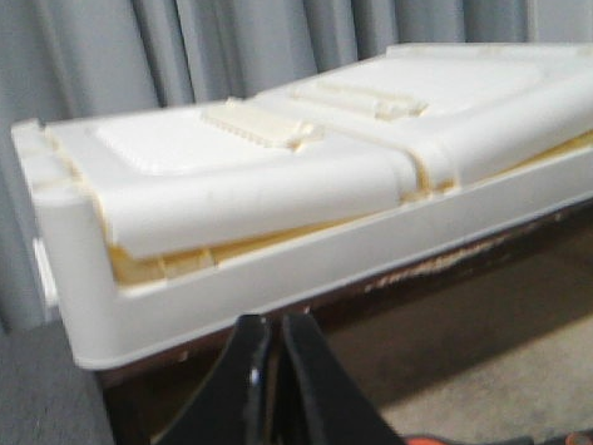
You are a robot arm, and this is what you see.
**Question:** Is the spot at pixel x=411, y=117 nearer than 800 mm to the camera or not? (yes/no)
**Answer:** yes

**Question:** Is the spot at pixel x=49, y=201 nearer than 400 mm to the camera or not? (yes/no)
**Answer:** yes

**Question:** Is the spot at pixel x=498, y=168 nearer than 100 mm to the camera or not? (yes/no)
**Answer:** no

**Question:** Is the spot at pixel x=260, y=139 nearer than 150 mm to the camera or not? (yes/no)
**Answer:** no

**Question:** Is the spot at pixel x=577, y=143 nearer than 570 mm to the camera or not? (yes/no)
**Answer:** yes

**Question:** Is the spot at pixel x=128, y=391 nearer than 400 mm to the camera or not? (yes/no)
**Answer:** yes

**Question:** Is the spot at pixel x=356, y=236 less than 500 mm out from the lens? (yes/no)
**Answer:** yes

